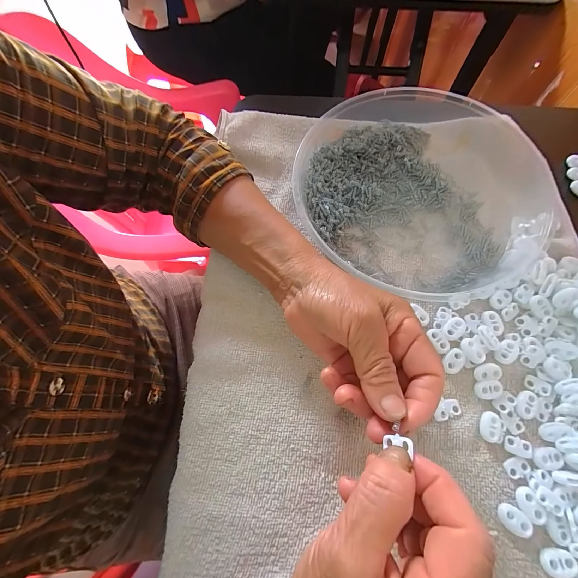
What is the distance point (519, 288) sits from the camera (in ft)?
0.849

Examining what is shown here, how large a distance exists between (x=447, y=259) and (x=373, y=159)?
13.2cm

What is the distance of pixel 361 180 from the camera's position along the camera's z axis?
299 millimetres

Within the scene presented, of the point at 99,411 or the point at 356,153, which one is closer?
the point at 99,411

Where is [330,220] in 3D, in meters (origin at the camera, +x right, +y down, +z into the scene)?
(0.041, -0.067, 0.274)

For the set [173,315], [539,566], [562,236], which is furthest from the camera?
[173,315]

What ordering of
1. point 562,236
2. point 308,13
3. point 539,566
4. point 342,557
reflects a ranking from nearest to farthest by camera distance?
point 342,557
point 539,566
point 562,236
point 308,13

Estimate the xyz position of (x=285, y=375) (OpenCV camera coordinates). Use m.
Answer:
(-0.003, 0.073, 0.236)

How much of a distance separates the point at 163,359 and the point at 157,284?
0.136 m

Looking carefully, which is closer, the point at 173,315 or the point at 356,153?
the point at 356,153

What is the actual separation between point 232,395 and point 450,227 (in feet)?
0.860

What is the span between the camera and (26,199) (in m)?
0.179

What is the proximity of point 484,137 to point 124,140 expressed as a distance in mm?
352

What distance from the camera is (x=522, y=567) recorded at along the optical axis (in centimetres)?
19.2

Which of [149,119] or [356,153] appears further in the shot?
[356,153]

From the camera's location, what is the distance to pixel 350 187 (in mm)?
293

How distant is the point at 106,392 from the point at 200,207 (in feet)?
0.562

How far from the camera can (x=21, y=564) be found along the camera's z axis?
7.53 inches

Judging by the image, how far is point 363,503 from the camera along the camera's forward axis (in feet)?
0.410

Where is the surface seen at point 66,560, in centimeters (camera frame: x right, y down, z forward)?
(-24.9, 30.3, 31.6)

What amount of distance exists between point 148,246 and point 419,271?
51.3 centimetres

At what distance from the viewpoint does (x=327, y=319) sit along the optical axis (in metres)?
0.179

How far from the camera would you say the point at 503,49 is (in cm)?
55.5
